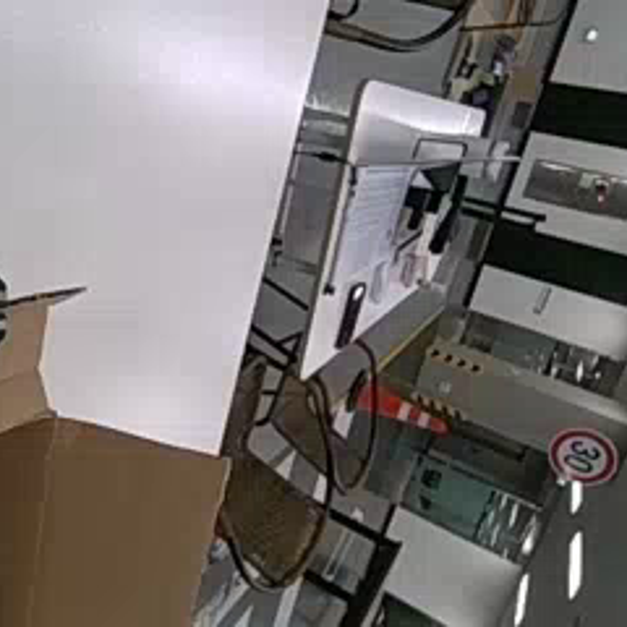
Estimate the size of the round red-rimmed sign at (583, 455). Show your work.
Actual size ≈ 43.9 cm
Edges: (583, 429), (583, 484)
Size in the image = 484 - 429 = 55 px
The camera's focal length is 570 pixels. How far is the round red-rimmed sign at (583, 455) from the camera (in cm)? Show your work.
Depth = focal length * actual size / size in the image = 570 * 43.9 / 55 = 455.0 cm
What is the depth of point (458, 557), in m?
8.871
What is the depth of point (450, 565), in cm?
882.7
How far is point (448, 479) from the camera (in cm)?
953.1
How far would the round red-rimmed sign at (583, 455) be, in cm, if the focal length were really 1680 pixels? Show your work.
Depth = focal length * actual size / size in the image = 1680 * 43.9 / 55 = 1340.9 cm
